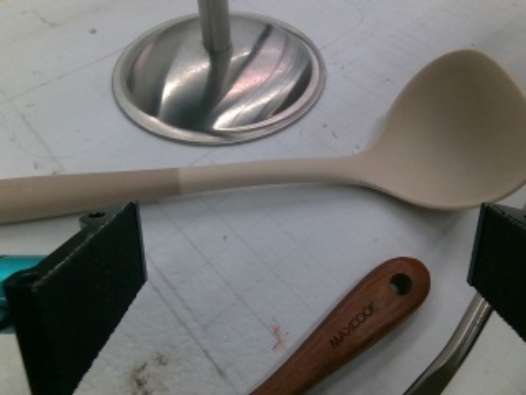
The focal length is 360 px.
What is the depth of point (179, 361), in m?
0.15
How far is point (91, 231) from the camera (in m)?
0.07
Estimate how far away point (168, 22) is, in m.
0.28
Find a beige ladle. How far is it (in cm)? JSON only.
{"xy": [454, 153], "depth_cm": 18.6}
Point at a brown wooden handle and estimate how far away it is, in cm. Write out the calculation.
Location: (390, 292)
Edges: (327, 318), (360, 352)
Size in pixels = sqrt((360 - 327)^2 + (352 - 318)^2) = 47 px
Actual size ≈ 1.8 cm
Distance from the camera = focal length * actual size / size in pixels = 360 * 1.8 / 47 = 13.8 cm
